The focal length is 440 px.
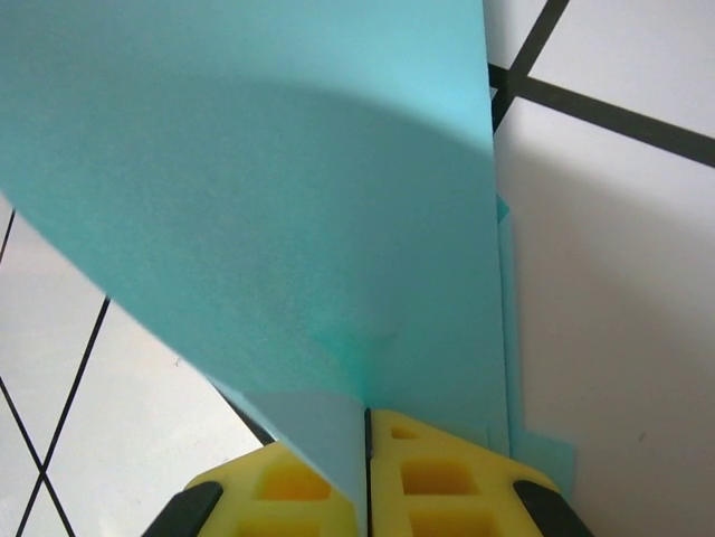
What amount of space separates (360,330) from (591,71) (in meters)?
0.063

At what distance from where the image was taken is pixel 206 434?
128mm

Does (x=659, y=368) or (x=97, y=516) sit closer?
(x=659, y=368)

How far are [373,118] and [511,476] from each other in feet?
0.227

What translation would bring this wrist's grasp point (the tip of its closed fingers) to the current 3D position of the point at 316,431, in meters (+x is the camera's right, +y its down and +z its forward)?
(-0.009, -0.009, -0.021)

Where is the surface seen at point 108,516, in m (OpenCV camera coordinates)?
(-0.087, 0.085, 0.154)

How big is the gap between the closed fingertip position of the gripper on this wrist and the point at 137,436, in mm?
95

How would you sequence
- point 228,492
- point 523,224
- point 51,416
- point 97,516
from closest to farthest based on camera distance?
point 228,492, point 523,224, point 97,516, point 51,416

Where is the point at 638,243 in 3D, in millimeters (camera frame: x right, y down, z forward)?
(46, -5, 72)

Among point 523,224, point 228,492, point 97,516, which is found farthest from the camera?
point 97,516

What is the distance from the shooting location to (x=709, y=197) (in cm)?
6.7

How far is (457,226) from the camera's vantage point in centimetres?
8.6

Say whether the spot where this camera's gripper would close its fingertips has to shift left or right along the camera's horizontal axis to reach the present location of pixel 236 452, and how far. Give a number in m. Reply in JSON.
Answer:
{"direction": "left", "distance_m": 0.035}

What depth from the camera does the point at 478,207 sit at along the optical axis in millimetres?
85

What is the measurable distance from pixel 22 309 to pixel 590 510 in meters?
0.235

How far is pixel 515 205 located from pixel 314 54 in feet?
0.170

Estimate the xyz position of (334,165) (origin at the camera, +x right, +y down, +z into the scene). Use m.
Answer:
(-0.005, -0.022, 0.091)

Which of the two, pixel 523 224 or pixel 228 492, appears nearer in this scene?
pixel 228 492

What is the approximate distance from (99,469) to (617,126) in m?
0.188

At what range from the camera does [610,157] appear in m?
0.074

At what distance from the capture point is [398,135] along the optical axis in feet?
0.292

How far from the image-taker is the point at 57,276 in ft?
0.608

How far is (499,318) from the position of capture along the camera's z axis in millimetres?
82

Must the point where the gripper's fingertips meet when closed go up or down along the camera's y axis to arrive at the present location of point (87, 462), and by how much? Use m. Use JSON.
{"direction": "down", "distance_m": 0.037}

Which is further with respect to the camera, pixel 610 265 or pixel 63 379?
pixel 63 379

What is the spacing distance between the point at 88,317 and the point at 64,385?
33 mm

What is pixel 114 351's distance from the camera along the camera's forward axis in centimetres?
15.7
